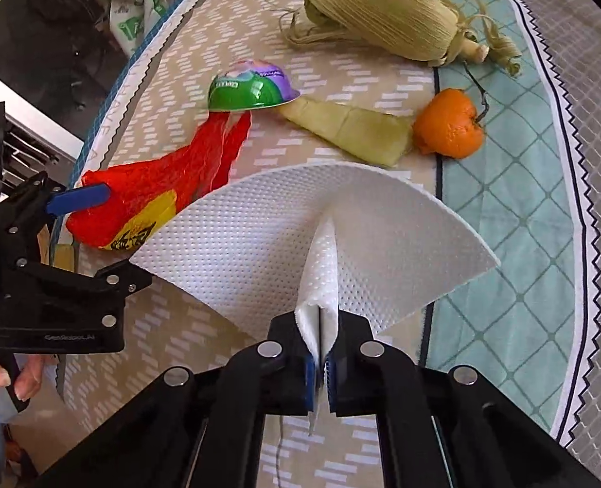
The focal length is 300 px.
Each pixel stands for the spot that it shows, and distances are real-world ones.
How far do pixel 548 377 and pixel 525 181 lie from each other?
0.100 metres

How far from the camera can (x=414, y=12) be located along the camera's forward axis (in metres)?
0.120

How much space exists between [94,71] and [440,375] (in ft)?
7.478

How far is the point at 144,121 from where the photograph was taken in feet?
0.779

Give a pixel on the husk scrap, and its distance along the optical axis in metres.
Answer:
[351,128], 0.156 metres

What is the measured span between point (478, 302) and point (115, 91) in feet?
1.343

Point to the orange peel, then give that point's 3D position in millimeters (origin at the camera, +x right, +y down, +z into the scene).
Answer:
[449, 129], at (71, -54, 123)

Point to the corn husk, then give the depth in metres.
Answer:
(386, 22), 0.133 metres

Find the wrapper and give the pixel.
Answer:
(162,191)

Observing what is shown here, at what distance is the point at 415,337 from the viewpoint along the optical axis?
0.122 m

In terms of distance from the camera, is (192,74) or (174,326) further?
(192,74)

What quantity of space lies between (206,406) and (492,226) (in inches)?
5.41

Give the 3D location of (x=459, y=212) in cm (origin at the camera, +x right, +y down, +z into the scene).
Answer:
(7.6, -1.4, 12.9)

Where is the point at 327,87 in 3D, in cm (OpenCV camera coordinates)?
(1.6, -10.2, 17.5)

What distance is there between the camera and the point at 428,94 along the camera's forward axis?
151 millimetres

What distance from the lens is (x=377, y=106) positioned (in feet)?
0.526

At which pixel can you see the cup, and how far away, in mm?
(252, 92), 141 mm

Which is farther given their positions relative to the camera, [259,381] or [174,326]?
[174,326]

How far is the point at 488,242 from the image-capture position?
120 mm

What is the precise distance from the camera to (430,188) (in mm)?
138

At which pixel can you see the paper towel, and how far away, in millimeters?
(312, 224), 119 millimeters

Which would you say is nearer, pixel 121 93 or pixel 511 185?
pixel 511 185

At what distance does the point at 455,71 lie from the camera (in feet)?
0.485
